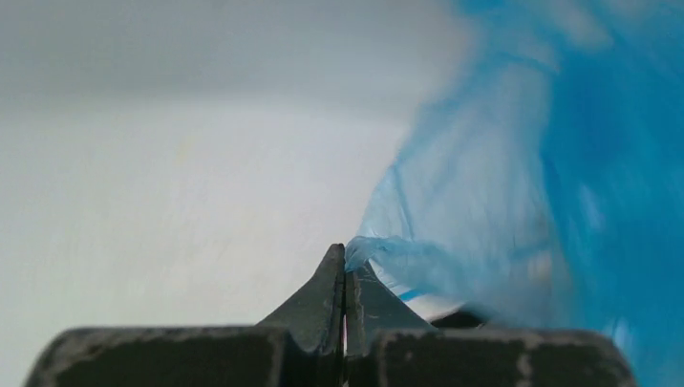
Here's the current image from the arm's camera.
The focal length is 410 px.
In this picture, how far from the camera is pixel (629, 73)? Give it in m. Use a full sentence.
Pixel (629, 73) is at a depth of 0.299m.
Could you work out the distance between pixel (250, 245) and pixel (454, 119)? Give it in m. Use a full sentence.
Taking depth into account, pixel (250, 245) and pixel (454, 119) are 0.164m apart.
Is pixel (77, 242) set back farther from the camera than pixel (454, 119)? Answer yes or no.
no
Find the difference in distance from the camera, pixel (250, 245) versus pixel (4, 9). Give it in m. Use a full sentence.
From the viewpoint, pixel (250, 245) is farther than pixel (4, 9) by approximately 0.085m.
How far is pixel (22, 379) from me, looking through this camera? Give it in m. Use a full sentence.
From the viewpoint of this photo, pixel (22, 379) is 0.202m away.
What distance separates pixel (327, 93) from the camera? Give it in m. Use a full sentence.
The camera is separated from pixel (327, 93) by 0.239m.
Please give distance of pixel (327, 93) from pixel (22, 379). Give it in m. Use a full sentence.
The real-world distance between pixel (327, 93) and pixel (22, 379) is approximately 0.216m.
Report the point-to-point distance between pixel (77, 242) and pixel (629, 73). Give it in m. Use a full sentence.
As the crow flies, pixel (77, 242) to pixel (629, 73) is 0.371m.
